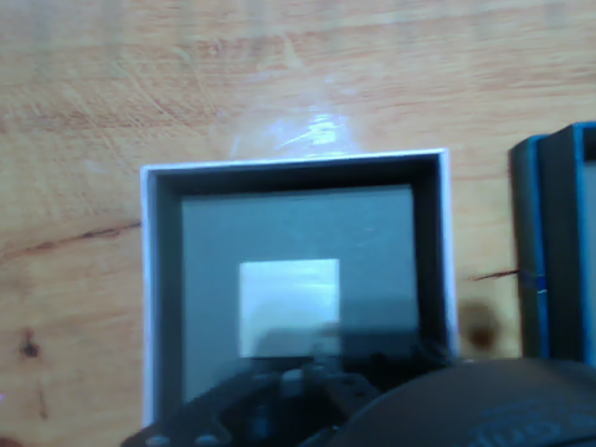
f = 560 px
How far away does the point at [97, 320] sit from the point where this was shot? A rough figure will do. 13 in
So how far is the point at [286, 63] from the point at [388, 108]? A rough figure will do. 3 in
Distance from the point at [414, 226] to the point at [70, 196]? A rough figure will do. 8 in
